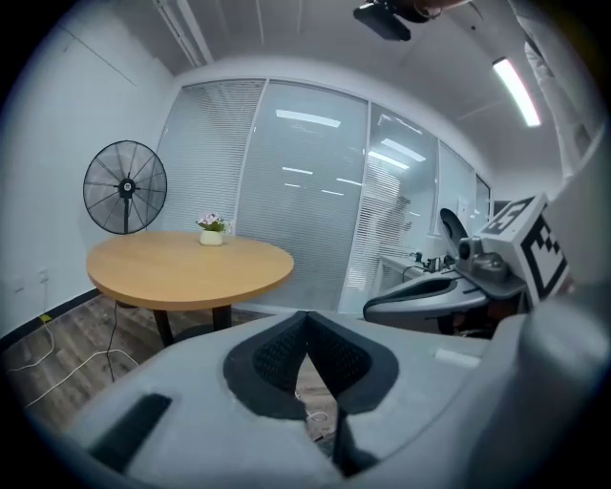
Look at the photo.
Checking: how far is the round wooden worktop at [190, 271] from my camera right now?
~0.370 m
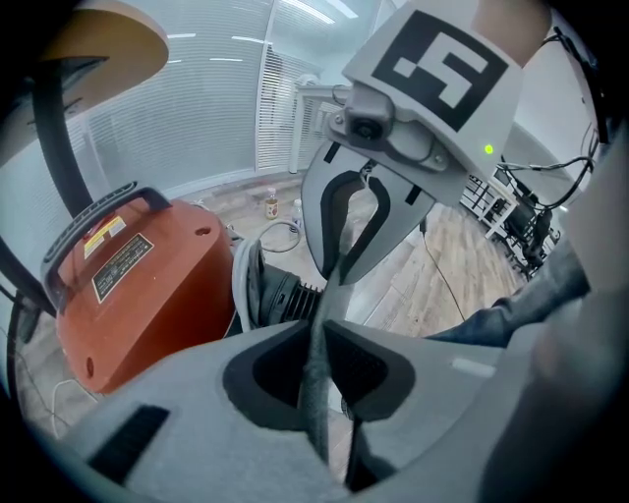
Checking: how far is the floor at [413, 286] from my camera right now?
~0.672 m
